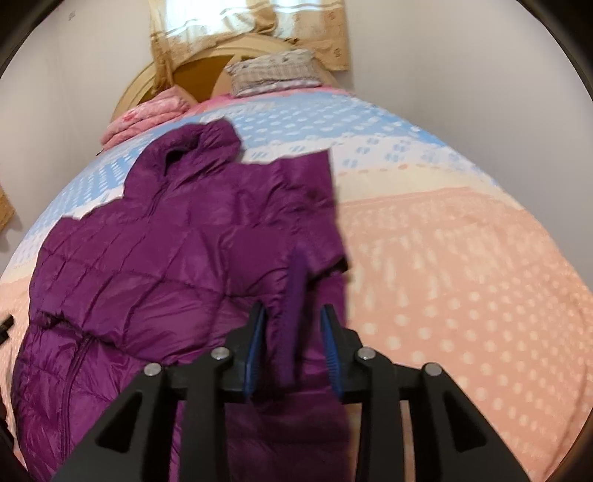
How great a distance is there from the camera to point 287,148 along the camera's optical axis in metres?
0.35

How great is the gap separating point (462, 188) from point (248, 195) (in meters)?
0.27

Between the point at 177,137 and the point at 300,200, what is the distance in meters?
0.33

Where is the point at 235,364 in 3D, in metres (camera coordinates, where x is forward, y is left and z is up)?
(0.071, 0.019, -0.039)

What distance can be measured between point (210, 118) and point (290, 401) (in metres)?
0.83

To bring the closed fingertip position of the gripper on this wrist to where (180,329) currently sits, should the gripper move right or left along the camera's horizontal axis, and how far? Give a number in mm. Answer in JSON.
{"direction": "left", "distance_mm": 63}

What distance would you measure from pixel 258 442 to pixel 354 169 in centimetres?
29.4

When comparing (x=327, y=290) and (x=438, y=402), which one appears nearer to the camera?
(x=438, y=402)

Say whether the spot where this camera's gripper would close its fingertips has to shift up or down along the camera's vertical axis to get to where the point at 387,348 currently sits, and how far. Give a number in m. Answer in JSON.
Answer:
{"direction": "down", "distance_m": 0.020}

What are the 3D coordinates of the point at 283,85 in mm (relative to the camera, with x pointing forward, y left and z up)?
(978, 28, 899)

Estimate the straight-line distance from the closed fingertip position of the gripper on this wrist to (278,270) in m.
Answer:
0.03

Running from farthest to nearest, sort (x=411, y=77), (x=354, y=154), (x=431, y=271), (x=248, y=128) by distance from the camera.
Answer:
(x=411, y=77)
(x=248, y=128)
(x=354, y=154)
(x=431, y=271)

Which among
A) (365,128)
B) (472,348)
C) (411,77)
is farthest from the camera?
(411,77)

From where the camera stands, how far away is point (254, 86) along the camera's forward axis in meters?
0.98

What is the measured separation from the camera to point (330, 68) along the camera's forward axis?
1.10 metres

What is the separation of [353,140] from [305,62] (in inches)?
44.76

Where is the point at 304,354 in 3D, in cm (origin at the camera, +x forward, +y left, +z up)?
(10.8, -0.8, -5.2)

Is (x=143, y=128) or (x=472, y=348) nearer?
(x=472, y=348)

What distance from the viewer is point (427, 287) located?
5.53 inches

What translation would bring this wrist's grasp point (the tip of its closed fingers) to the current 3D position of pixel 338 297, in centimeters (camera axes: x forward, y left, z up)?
(0.5, -2.9, 0.9)

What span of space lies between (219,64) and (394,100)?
123.8 centimetres

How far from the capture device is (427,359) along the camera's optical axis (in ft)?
0.35

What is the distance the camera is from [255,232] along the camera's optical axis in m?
0.15

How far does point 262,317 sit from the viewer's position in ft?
0.33

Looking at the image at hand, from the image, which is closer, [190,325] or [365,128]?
[190,325]

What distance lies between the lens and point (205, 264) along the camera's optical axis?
0.14 metres

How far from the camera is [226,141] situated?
0.33m
